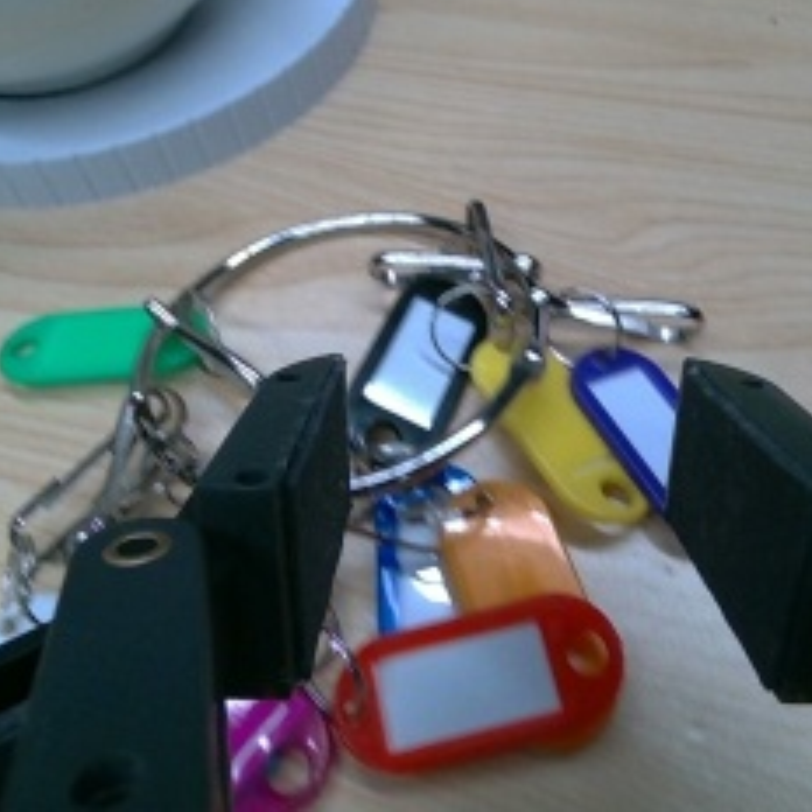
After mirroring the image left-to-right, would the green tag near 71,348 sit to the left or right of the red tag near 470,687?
right
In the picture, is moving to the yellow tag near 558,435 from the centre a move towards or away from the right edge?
towards
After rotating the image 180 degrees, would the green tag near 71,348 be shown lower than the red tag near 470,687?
yes
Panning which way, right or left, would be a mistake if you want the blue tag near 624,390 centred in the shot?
left
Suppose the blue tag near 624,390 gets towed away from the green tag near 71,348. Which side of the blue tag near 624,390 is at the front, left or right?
right
